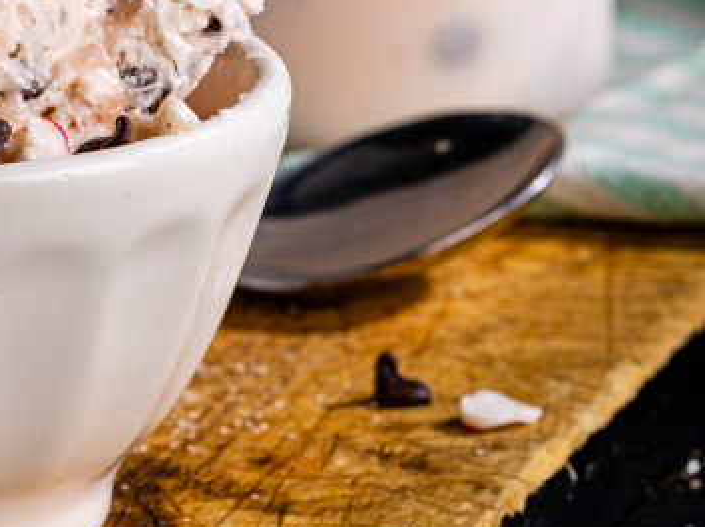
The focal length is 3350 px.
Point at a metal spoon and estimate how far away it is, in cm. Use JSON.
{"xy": [397, 197], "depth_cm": 52.1}
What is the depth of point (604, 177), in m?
0.532
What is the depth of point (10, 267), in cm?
39.1
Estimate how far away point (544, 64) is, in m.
0.564
